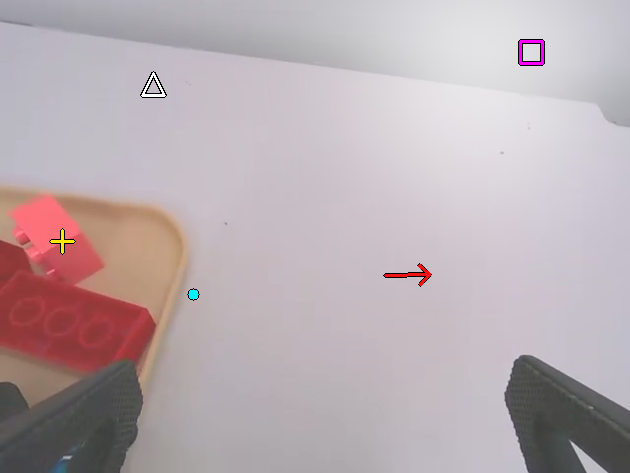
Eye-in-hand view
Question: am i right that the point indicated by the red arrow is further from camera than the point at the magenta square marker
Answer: nope

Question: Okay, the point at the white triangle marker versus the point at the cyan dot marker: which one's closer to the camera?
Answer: The point at the cyan dot marker, by the look of it.

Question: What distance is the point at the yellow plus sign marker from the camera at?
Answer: Its depth is about 7.1 in.

